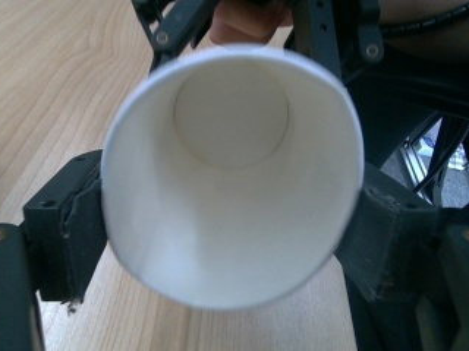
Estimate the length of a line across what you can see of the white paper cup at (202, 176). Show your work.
Real size ≈ 6.8 cm
Endpoints: (103, 176), (361, 176)
Apparent size = 361 - 103 = 258 px
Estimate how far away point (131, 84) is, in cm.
28.1
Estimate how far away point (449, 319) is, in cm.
6.5
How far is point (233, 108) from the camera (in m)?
0.12
